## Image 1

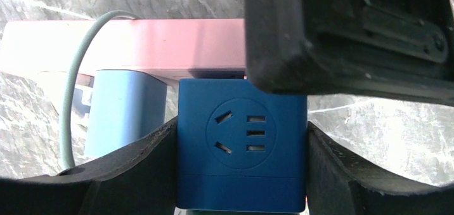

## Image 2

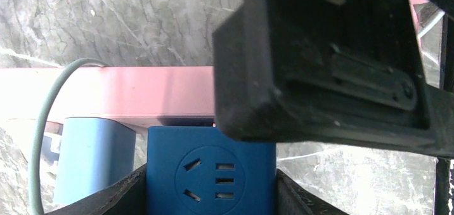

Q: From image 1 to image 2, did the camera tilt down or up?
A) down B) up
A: B
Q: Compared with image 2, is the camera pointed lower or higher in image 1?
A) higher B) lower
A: B
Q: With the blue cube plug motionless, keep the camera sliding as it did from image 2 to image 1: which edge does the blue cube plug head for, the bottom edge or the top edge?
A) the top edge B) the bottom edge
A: A
